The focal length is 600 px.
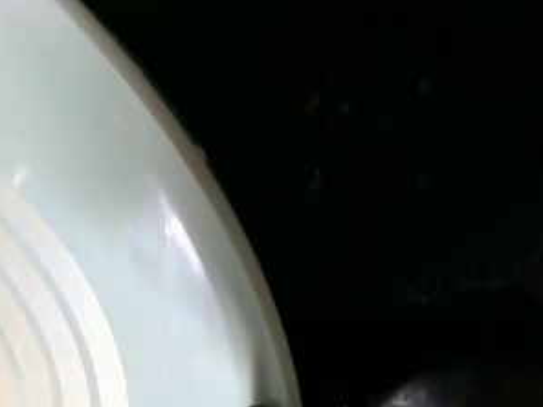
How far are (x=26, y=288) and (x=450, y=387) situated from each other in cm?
6.8

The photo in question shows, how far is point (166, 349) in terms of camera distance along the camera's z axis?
0.092 m

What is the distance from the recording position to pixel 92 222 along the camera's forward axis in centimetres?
8.7

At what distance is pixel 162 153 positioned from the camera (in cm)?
7.9

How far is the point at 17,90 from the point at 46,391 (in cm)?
5.2

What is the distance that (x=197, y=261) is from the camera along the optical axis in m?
0.085

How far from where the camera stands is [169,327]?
0.297 feet

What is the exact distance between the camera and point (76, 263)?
3.57 inches

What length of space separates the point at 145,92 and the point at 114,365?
0.152 feet

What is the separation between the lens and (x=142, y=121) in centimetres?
7.8

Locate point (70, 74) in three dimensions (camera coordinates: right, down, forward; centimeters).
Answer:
(-2.6, -1.7, 7.9)

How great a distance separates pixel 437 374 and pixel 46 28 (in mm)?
72

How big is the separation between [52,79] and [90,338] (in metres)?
0.041

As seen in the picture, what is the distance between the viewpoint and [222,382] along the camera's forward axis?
91 mm

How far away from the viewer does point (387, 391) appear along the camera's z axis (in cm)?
8.5

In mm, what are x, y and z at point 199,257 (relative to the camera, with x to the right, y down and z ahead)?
(-10, 8, 84)

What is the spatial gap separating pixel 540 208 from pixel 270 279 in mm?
36

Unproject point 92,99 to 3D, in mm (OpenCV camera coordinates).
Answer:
(-23, -13, 79)

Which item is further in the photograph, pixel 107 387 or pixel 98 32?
pixel 107 387
